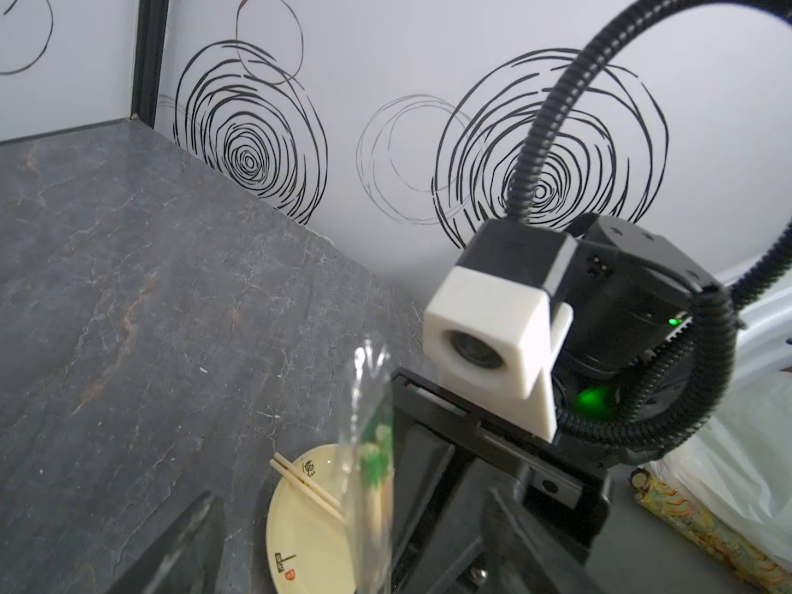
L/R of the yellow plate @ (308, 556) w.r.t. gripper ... left
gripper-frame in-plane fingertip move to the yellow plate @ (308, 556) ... 1.4 inches left and 9.0 inches down
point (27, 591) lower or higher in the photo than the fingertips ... lower
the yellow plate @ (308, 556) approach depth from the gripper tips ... 4.7 inches
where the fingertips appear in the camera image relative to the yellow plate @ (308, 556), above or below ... above
